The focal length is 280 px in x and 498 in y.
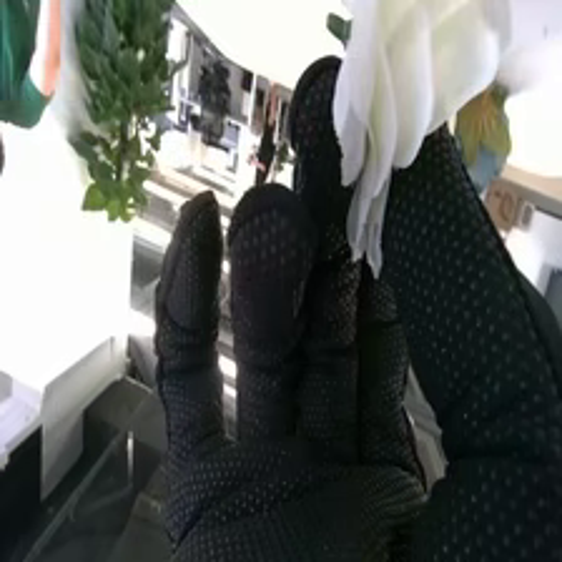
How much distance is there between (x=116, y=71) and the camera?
242.9 centimetres

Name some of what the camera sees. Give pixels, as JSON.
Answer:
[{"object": "white flower", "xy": [415, 81]}]

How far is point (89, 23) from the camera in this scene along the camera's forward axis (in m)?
2.366
